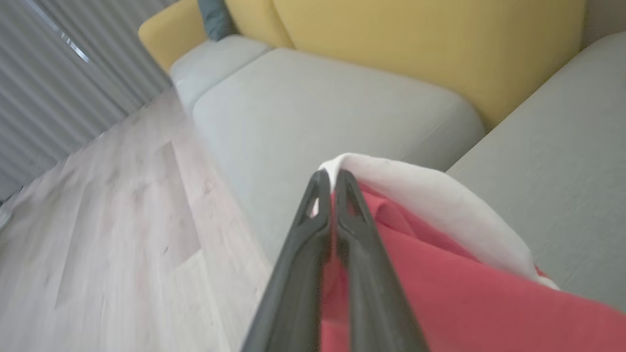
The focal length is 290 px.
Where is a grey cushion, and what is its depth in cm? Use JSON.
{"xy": [306, 108], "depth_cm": 83.4}
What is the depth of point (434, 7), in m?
0.633
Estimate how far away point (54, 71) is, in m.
2.638
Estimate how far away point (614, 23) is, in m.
0.638
